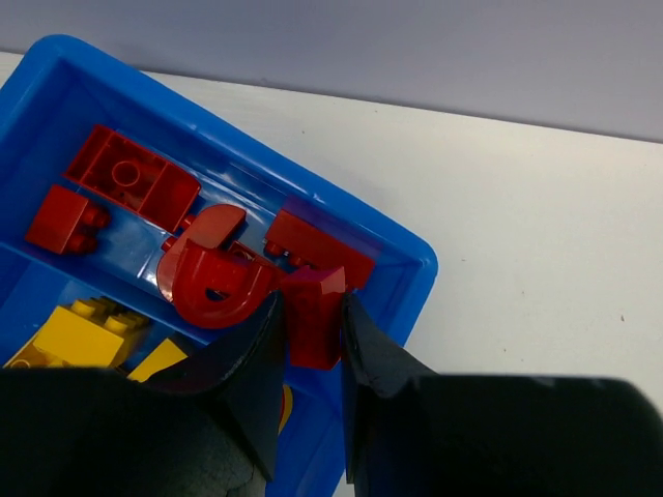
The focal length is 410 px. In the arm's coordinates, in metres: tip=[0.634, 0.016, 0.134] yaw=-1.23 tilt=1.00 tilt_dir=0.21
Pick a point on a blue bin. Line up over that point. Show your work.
Blue bin: pixel (67, 88)
Going straight down, the gripper lands at: (314, 299)
Offset right in the image ≈ -0.106 m
Offset up in the image ≈ 0.091 m
Image right, in the arm's axes = (cos(yaw), sin(yaw)) = (cos(-1.23), sin(-1.23)) = (0.334, -0.942)
Image up, in the arm's axes = (-sin(yaw), cos(yaw)) = (0.942, 0.334)
Move = offset right * image right + offset up * image up = -0.106 * (0.334, -0.942) + 0.091 * (0.942, 0.334) = (0.050, 0.130) m
New position = tip + move = (0.634, 0.016) + (0.050, 0.130) = (0.684, 0.146) m
Distance to move = sqrt(0.050^2 + 0.130^2) = 0.139 m
Lined up before moving (within 0.02 m)? 0.139 >= 0.02, so no
